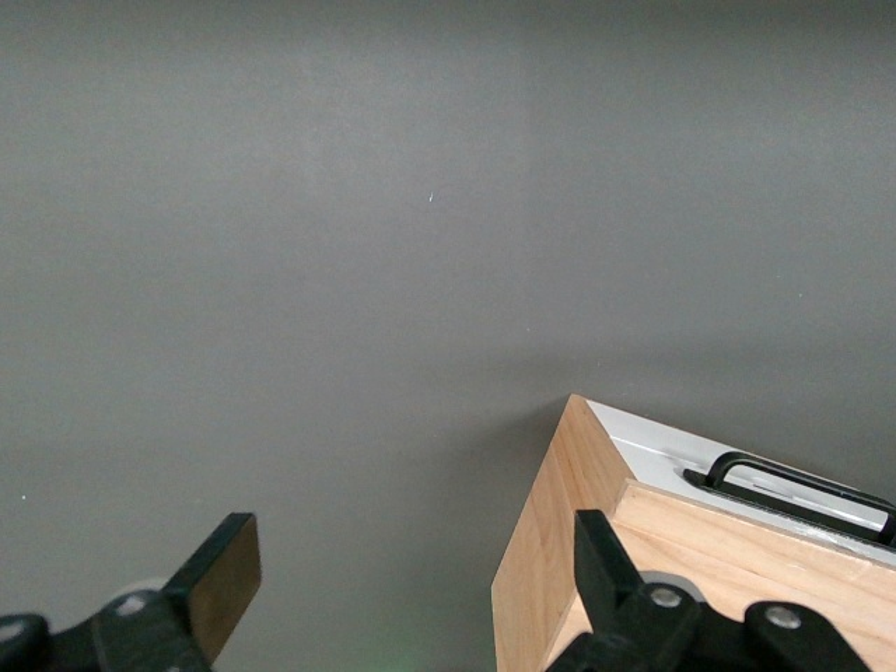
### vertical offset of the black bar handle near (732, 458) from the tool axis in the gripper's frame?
The gripper should go 2.1 inches down.

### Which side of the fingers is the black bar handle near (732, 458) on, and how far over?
Best guess: 9.2 inches to the right.

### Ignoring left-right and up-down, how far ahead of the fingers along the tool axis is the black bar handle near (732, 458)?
10.3 inches in the pointing direction.

